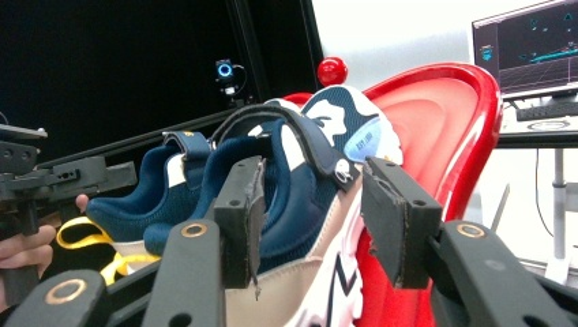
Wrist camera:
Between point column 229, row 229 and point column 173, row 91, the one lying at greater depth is point column 173, row 91.
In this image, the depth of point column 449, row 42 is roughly 4 feet.
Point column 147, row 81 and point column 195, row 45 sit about 1 foot from each other.
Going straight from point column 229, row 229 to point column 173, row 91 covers 4 feet.
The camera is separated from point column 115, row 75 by 4 feet.
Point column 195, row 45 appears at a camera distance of 4 feet.
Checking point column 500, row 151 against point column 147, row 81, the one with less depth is point column 147, row 81.
